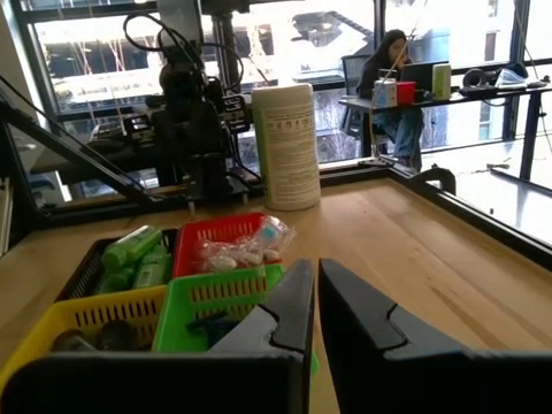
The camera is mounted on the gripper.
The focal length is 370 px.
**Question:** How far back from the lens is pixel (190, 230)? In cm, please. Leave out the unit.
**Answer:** 49.5

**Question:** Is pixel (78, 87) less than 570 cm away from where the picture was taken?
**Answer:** Yes.

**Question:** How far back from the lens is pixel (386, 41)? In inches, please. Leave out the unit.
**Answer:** 119.0

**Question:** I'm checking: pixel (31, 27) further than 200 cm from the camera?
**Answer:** Yes.

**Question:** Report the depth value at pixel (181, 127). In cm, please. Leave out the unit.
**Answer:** 56.4

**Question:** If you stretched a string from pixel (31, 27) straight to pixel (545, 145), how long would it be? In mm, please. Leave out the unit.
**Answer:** 4829

